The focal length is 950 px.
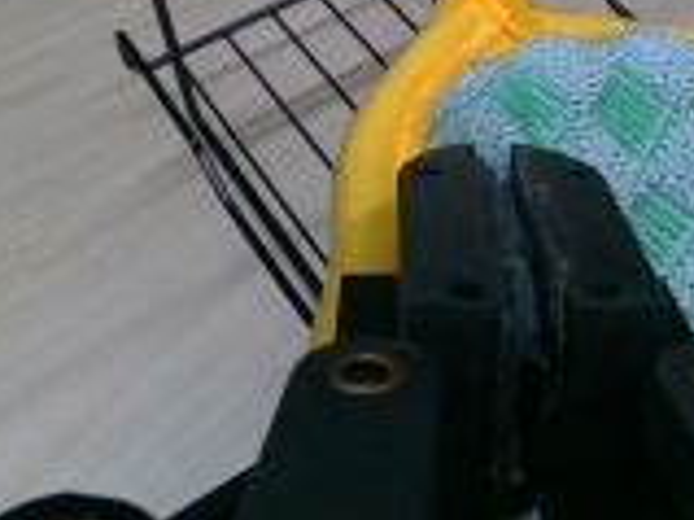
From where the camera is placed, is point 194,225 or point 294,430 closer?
point 294,430

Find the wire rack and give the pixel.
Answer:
(294,67)

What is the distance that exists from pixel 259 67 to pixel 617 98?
0.222 meters

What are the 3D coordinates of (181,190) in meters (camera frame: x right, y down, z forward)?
(-0.056, -0.024, 0.323)

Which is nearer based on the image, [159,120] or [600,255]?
[600,255]

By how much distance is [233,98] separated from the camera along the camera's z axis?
1.123 ft

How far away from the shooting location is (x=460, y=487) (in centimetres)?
8.4

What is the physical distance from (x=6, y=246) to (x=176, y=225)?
0.055m

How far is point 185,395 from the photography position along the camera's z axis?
0.925ft

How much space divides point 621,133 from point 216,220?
0.635 ft

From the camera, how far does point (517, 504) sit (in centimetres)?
9.0

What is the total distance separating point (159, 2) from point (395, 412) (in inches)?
9.84

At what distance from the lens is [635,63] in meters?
0.149

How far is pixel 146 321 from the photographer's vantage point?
29.6cm

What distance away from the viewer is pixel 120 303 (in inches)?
11.84

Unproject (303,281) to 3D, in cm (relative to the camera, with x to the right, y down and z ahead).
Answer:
(-1.3, 0.6, 30.0)

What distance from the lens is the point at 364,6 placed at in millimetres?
363

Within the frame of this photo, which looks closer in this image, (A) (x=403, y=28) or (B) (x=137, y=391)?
(B) (x=137, y=391)
